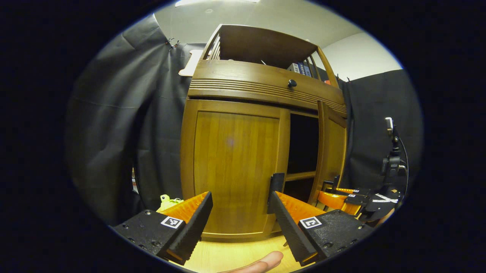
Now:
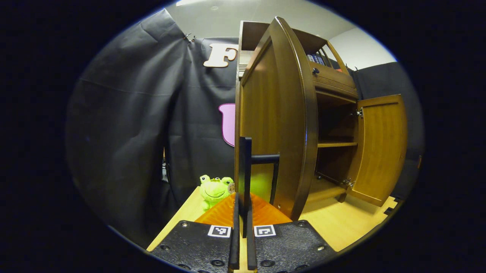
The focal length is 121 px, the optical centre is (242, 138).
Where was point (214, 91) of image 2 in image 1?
[185, 103]
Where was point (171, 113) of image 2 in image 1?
[140, 125]
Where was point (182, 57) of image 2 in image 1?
[159, 64]
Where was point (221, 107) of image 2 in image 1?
hidden
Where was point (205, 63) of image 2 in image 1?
[180, 72]
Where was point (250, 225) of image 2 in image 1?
on the gripper
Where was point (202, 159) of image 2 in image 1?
[171, 174]
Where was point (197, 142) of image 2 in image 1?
[165, 156]
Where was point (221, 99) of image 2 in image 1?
hidden
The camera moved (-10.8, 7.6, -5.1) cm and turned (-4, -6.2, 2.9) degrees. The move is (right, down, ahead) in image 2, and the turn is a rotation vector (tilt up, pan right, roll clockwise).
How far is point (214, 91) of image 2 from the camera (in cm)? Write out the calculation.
Same point in image 1: (185, 103)
Lens distortion: too large to triangulate
Depth ≈ 72.4 cm
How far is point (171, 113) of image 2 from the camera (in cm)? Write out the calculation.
Same point in image 1: (140, 125)
Lens distortion: too large to triangulate
Depth ≈ 59.6 cm
